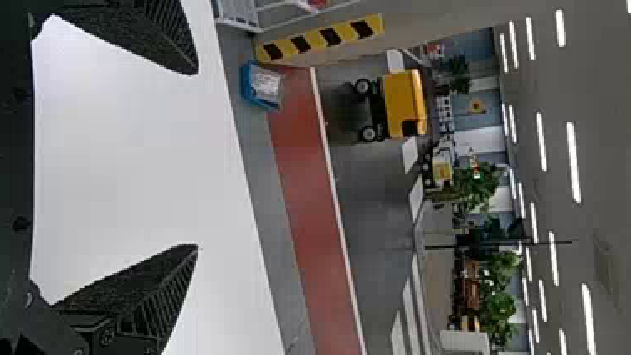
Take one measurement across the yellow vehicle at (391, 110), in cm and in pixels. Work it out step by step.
True size ≈ 70.7 cm
Endpoints: (386, 75), (395, 138)
Size in the image = sqrt((395 - 386)^2 + (138 - 75)^2) = 64 px
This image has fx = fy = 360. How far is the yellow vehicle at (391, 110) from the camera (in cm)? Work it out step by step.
Depth = focal length * true size / size in the image = 360 * 70.7 / 64 = 397.7 cm
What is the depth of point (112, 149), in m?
0.386
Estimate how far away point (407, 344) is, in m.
4.974
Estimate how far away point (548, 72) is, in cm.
658.6
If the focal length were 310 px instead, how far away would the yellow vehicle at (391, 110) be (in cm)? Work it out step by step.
Depth = focal length * true size / size in the image = 310 * 70.7 / 64 = 342.5 cm
